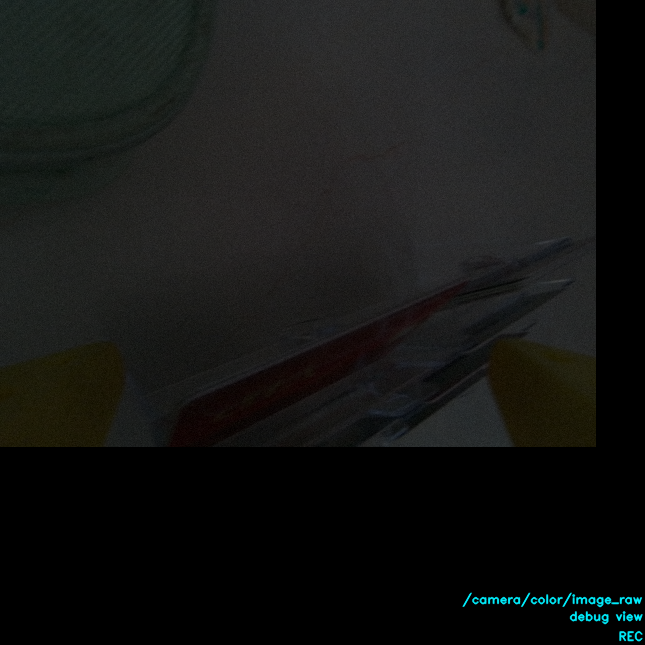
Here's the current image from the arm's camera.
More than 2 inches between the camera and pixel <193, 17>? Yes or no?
yes

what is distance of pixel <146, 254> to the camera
About 6.4 inches.

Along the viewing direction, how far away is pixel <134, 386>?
Approximately 5.9 inches.

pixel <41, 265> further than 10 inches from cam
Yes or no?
no

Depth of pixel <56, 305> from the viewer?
Approximately 5.6 inches.

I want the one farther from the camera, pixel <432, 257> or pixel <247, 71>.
That's pixel <432, 257>.

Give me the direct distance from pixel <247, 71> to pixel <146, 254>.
Straight line: 4.4 inches.

